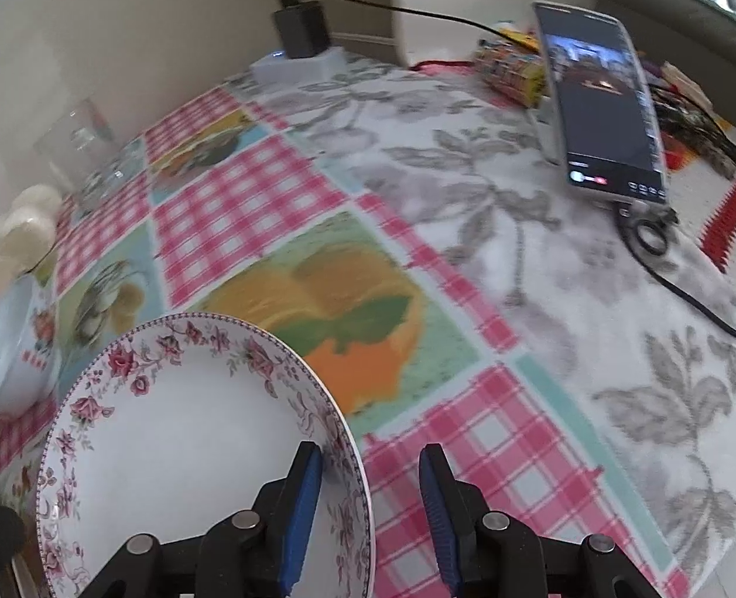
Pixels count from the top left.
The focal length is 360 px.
the spot at (375, 304) camera range - 16.6 cm
estimated depth of the spot at (596, 426) - 11.6 cm
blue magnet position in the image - Not in frame
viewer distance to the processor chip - Not in frame
depth at the phone - 16.5 cm
camera range to the white floral plate at pixel (185, 414) - 14.3 cm
